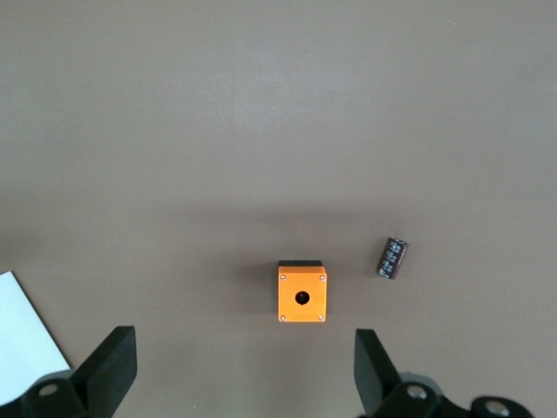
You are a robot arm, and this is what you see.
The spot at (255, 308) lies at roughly 63.2 centimeters from the camera.
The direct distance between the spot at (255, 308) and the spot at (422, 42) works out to 49.4 centimeters.
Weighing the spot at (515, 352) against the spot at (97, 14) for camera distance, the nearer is the spot at (97, 14).
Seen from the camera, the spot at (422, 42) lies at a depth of 55.4 centimeters.
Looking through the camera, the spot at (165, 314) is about 63.5 centimeters away.
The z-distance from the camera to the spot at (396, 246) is 58.9 centimeters.
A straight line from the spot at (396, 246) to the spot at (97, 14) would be 57.6 centimeters long.
